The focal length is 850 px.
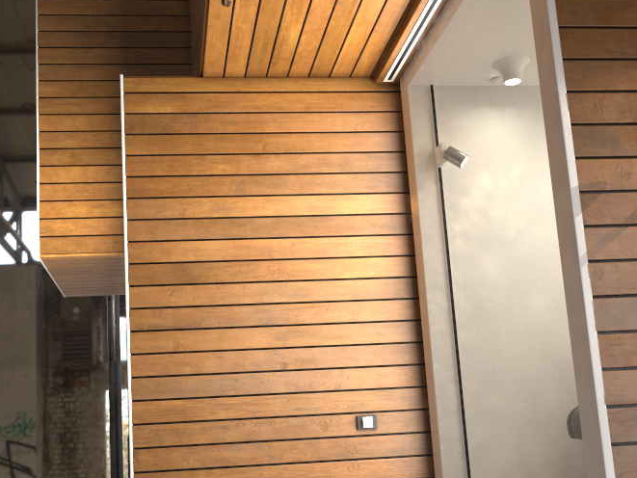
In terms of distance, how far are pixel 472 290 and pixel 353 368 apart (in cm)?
85

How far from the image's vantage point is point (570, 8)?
3.47m

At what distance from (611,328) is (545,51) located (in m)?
1.12

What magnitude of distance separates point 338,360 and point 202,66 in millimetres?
1966

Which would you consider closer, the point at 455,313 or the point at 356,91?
the point at 455,313

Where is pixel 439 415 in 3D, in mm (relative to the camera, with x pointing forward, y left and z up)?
(4883, -695, -1014)

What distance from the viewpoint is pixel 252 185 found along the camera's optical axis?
5.22m

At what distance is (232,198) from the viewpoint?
5183mm

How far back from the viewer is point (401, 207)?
535 centimetres

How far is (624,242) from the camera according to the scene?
3.26 meters

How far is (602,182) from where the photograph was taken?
3.31 m

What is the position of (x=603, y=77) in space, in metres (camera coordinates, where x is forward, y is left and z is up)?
(3.42, -1.10, 0.62)

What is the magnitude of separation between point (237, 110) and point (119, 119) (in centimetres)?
148

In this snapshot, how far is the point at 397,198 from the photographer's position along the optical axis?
17.6 feet

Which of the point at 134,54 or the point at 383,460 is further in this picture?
the point at 134,54

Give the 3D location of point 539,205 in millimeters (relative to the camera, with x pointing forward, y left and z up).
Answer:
(5309, -1343, 199)

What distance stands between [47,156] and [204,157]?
1.67 metres

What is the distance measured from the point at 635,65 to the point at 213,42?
2385 mm

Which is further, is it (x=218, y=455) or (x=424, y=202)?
(x=424, y=202)

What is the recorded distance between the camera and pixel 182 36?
6664mm

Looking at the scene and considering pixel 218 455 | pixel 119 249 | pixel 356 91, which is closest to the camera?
pixel 218 455

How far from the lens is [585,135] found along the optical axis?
3347mm

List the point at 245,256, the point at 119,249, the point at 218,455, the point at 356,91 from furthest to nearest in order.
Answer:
the point at 119,249 → the point at 356,91 → the point at 245,256 → the point at 218,455
